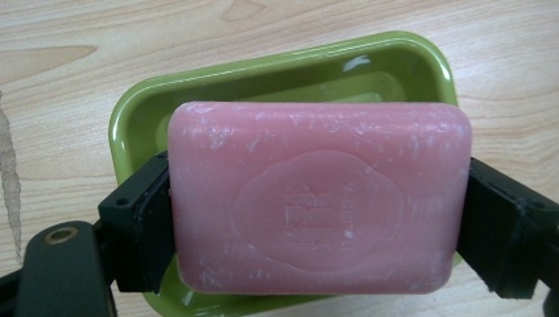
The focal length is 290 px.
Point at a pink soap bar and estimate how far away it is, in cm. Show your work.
Location: (319, 186)
Edge pixels: (171, 197), (462, 199)
Size in the image = sqrt((462 - 171)**2 + (199 - 197)**2) = 291 px
Real size ~ 7.5 cm
Distance = focal length * real size / size in the image = 290 * 7.5 / 291 = 7.5 cm
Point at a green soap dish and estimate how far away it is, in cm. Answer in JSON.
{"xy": [385, 68], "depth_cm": 12.0}
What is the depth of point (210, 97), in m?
0.116
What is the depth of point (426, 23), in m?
0.142
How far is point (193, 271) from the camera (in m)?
0.077
